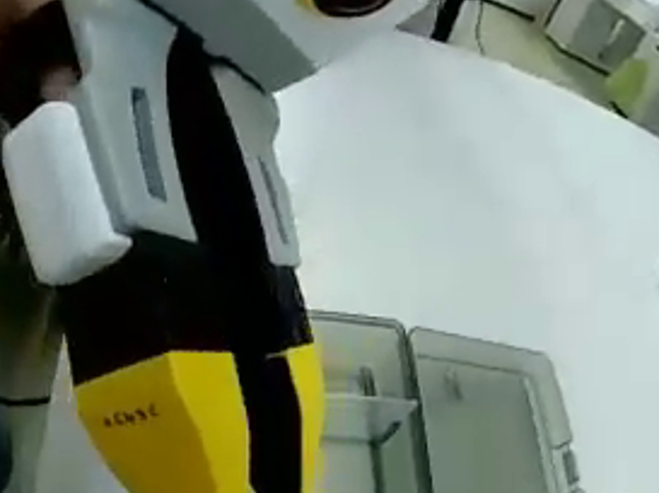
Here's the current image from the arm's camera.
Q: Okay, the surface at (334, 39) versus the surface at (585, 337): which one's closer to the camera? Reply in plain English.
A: Of the surface at (334, 39) and the surface at (585, 337), the camera is closer to the surface at (334, 39).
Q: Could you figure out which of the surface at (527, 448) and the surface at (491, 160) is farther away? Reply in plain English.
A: For the surface at (527, 448) versus the surface at (491, 160), the deeper object is the surface at (491, 160).
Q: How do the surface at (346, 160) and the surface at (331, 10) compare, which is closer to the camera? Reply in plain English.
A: Of the surface at (346, 160) and the surface at (331, 10), nearest the camera position is the surface at (331, 10).
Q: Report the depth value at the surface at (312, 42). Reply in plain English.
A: The camera sees the surface at (312, 42) at a depth of 13.2 cm.
